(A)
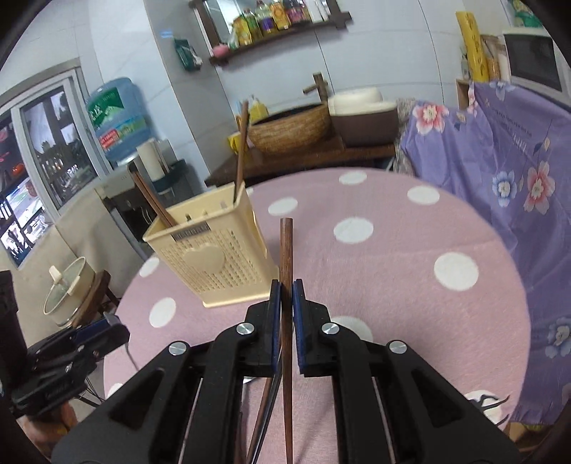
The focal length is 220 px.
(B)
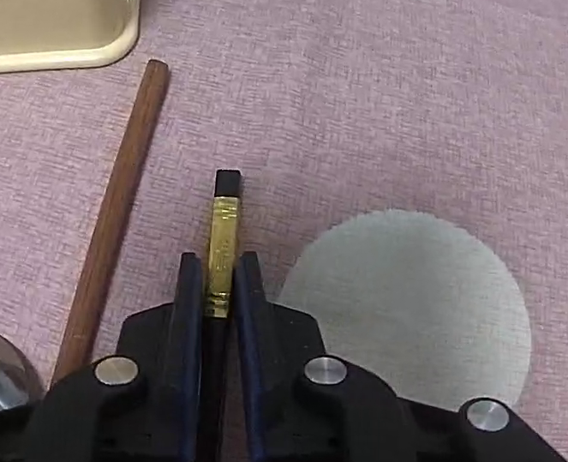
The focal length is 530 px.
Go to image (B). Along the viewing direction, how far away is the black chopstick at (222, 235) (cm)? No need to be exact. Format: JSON {"result_cm": 13}
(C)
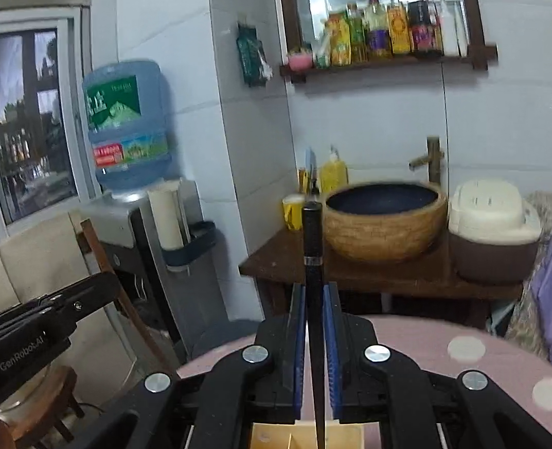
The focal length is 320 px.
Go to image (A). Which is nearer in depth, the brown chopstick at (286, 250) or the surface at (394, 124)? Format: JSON {"result": "brown chopstick at (286, 250)"}
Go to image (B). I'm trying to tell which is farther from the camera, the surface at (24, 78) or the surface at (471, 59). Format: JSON {"result": "surface at (471, 59)"}
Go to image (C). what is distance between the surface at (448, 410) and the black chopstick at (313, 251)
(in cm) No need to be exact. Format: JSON {"result_cm": 7}
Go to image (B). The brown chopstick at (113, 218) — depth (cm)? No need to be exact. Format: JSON {"result_cm": 13}
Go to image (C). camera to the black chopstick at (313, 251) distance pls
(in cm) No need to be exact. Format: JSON {"result_cm": 11}
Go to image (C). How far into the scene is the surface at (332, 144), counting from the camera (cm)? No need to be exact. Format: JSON {"result_cm": 114}
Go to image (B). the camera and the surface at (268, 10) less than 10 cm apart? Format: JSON {"result": false}
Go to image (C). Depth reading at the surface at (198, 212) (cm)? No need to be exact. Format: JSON {"result_cm": 102}
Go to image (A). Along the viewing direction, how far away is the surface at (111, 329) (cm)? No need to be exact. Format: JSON {"result_cm": 12}
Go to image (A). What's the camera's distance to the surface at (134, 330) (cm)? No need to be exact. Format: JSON {"result_cm": 32}
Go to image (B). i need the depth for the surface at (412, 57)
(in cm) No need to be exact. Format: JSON {"result_cm": 17}
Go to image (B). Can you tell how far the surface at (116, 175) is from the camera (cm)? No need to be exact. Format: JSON {"result_cm": 14}
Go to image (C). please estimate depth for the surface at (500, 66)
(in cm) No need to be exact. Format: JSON {"result_cm": 73}
